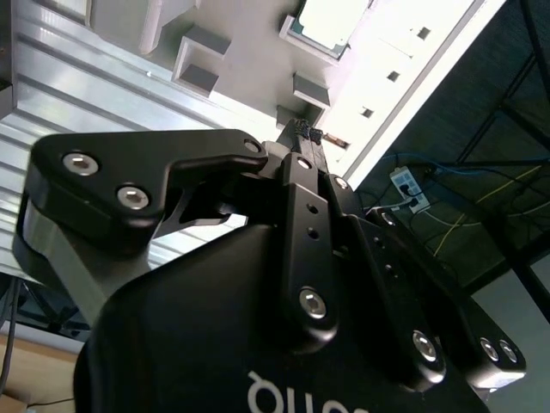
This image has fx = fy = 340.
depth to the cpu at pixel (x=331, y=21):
259 millimetres
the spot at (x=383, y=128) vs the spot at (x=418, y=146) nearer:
the spot at (x=383, y=128)
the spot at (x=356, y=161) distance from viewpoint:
363 millimetres
